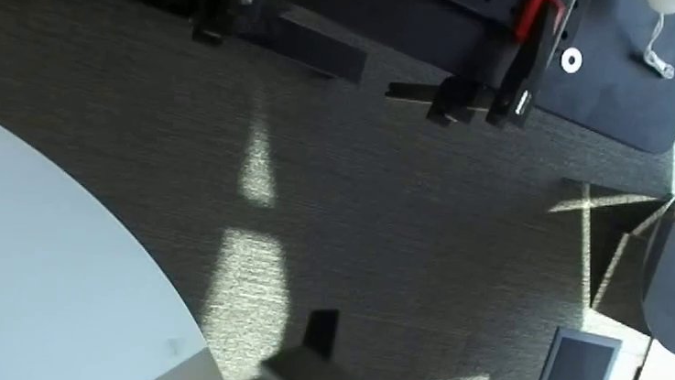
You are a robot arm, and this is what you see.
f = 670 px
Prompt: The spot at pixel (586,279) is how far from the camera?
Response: About 1652mm.

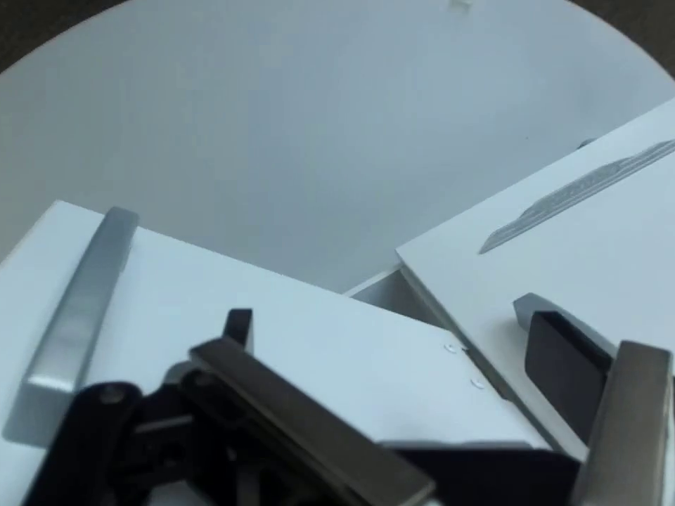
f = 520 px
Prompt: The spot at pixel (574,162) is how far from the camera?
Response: About 407mm.

